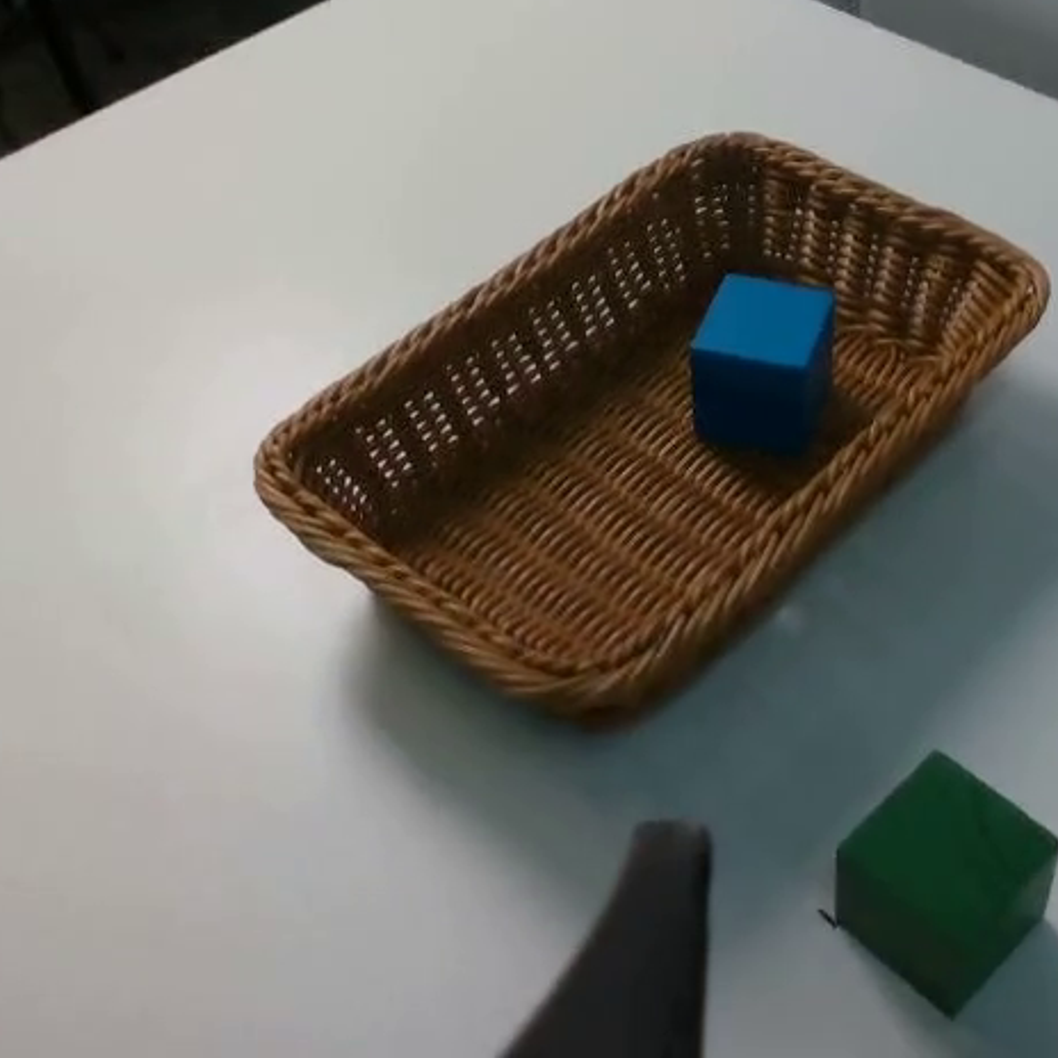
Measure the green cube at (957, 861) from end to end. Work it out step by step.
True size ~ 6.7 cm
Opposite edges: (879, 959), (1008, 799)
Size in the image = sqrt((1008 - 879)**2 + (959 - 799)**2) = 206 px
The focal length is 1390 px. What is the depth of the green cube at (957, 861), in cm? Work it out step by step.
Distance = focal length * true size / size in the image = 1390 * 6.7 / 206 = 45.2 cm
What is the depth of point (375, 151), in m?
0.78
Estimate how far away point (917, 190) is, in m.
0.73
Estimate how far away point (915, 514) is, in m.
0.58
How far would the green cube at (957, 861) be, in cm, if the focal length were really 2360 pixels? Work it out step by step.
Distance = focal length * true size / size in the image = 2360 * 6.7 / 206 = 76.8 cm
